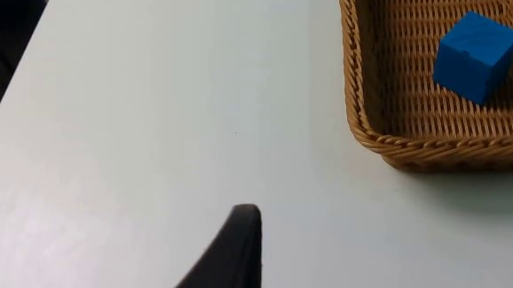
What is the direct line distance between the basket seen at (355, 40) and the cube seen at (475, 57) (cm)?
Answer:
10.1
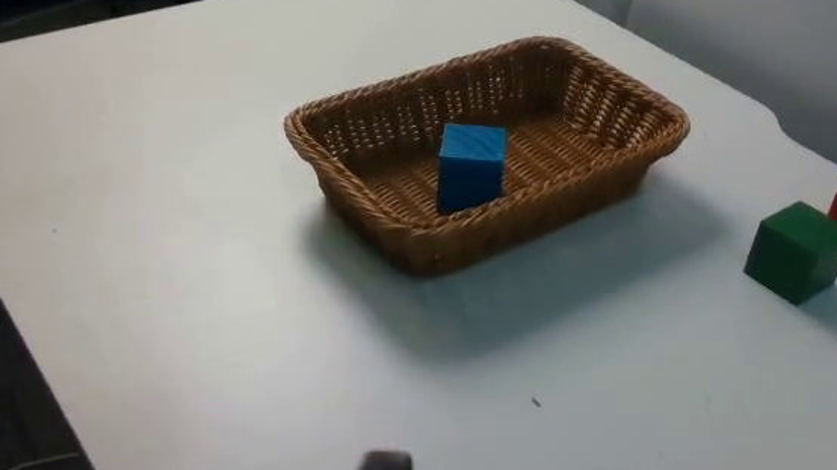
What is the direct line distance between the basket seen at (404, 222) and the cube seen at (473, 163) (cm)?
Answer:
9.8
